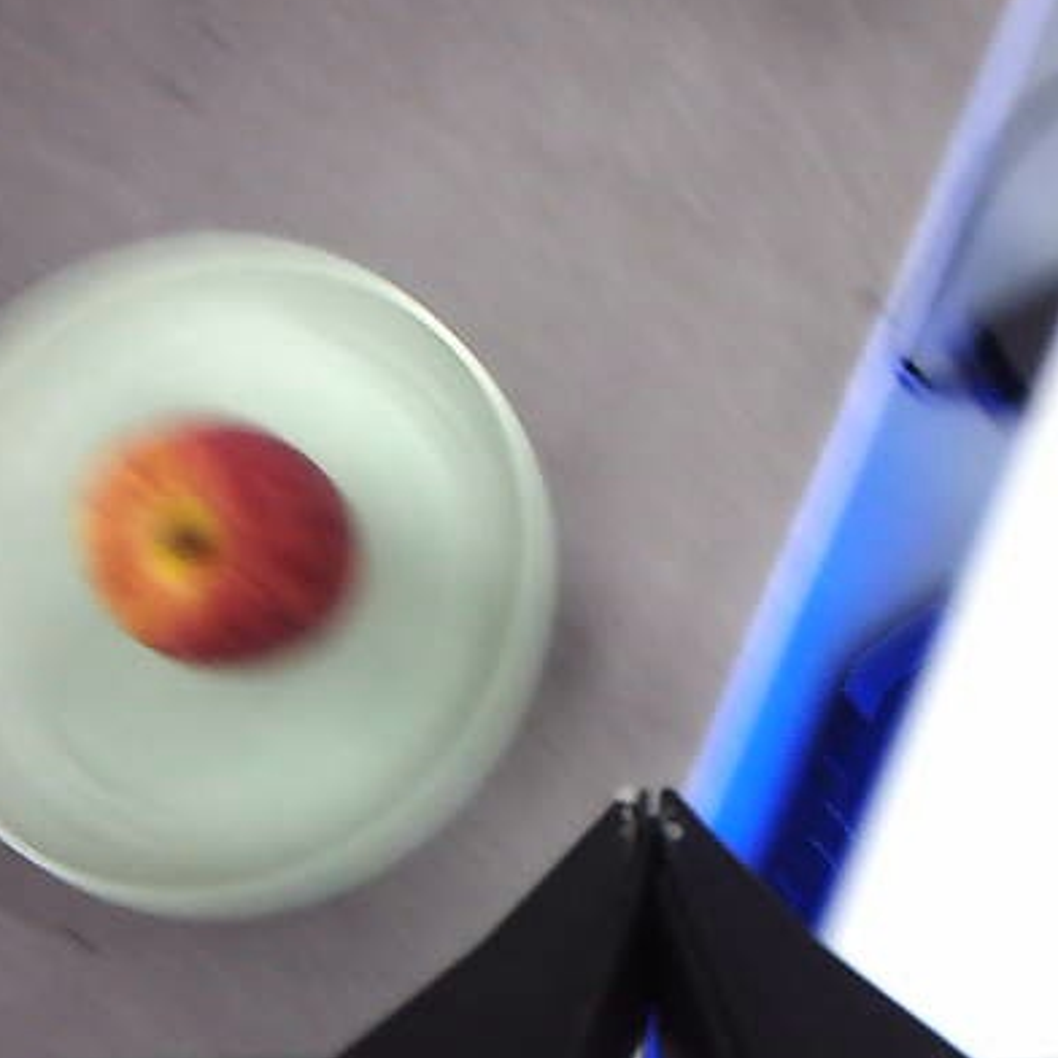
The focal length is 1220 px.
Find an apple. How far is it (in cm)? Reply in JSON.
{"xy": [217, 535], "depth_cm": 33.1}
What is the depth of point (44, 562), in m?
0.394
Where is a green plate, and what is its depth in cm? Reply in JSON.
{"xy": [176, 786], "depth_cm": 37.7}
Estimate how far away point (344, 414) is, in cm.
40.0
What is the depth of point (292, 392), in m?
0.403
